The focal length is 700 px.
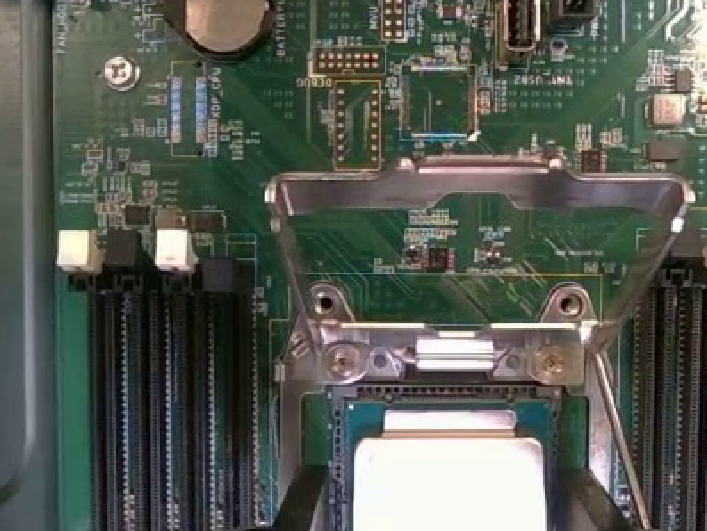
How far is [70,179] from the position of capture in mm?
166

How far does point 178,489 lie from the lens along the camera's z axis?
0.164 meters

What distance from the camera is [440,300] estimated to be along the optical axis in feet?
0.529

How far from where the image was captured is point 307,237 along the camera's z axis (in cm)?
16.3

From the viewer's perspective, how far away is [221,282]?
0.475 ft

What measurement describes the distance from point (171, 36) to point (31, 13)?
0.031 metres

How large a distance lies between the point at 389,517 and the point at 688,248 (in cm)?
8.6

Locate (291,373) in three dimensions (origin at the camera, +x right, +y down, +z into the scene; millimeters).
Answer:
(-14, 24, 159)

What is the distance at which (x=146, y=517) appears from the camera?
6.51 inches

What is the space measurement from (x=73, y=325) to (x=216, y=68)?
6.8cm

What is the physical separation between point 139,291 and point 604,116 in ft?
0.369

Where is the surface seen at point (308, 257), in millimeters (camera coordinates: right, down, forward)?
(-10, -2, 163)

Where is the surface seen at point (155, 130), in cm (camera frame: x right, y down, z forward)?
(-4.6, -3.1, 16.4)

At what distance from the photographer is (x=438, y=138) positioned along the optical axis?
0.160 m

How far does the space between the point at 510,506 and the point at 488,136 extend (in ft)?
0.274

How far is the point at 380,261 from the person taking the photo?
0.162 metres

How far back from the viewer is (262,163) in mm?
163
